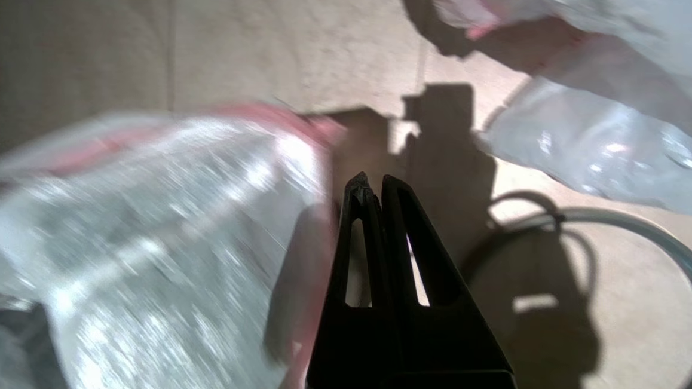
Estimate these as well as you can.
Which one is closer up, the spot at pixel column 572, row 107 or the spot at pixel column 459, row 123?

spot at pixel column 572, row 107

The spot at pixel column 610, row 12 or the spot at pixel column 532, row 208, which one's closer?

spot at pixel column 610, row 12

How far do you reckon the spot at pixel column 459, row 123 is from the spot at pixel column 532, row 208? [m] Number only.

0.113

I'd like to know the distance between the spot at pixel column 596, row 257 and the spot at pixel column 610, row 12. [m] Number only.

0.301

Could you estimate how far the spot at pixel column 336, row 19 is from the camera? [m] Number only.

0.419

